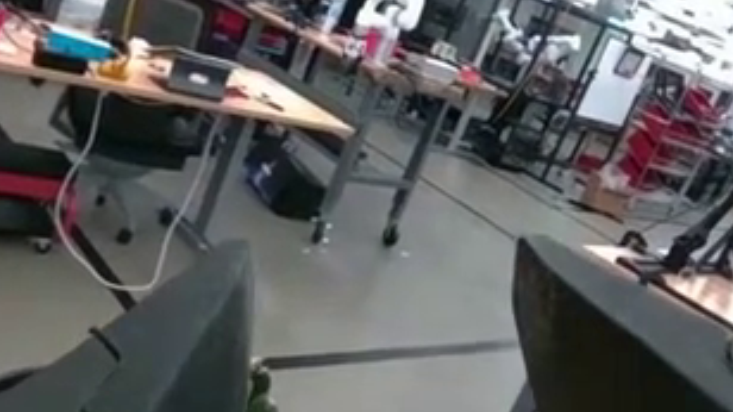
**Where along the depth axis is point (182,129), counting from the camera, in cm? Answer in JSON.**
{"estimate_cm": 318.9}

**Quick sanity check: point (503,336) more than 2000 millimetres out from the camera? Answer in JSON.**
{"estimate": true}

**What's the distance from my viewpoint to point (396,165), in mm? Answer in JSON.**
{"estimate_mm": 5252}

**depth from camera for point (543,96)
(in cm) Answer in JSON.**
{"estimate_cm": 626.7}

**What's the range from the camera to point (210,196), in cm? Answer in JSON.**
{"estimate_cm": 341.0}

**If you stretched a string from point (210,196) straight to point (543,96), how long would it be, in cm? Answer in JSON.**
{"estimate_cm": 365.4}

